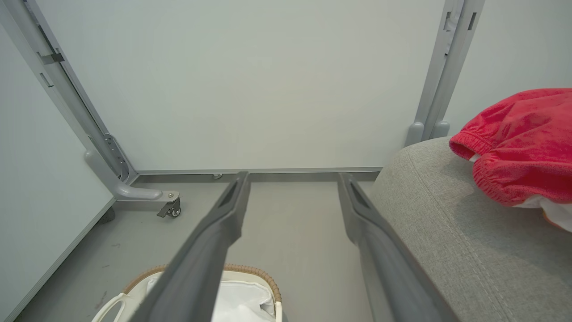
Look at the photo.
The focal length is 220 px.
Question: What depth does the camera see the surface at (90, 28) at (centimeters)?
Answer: 52.3 cm.

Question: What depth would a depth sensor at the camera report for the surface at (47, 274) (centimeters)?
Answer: 49.3 cm.

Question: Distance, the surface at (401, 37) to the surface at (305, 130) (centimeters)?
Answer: 32.6 cm.

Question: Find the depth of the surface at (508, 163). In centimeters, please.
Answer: 17.2 cm.

